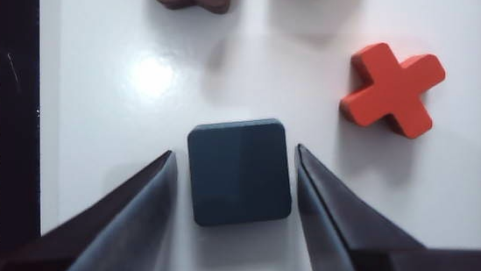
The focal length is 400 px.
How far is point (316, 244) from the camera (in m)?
0.093
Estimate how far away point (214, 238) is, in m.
0.148
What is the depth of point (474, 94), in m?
0.150
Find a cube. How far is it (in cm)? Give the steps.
Position in the image: (238, 163)
Edge pixels: (235, 123), (243, 221)
Apparent span = √((243 - 235)² + (221 - 123)²) = 98 px
Actual span ≈ 3.2 cm
Distance from the camera = focal length × actual span / apparent span = 400 × 3.2 / 98 = 13.1 cm
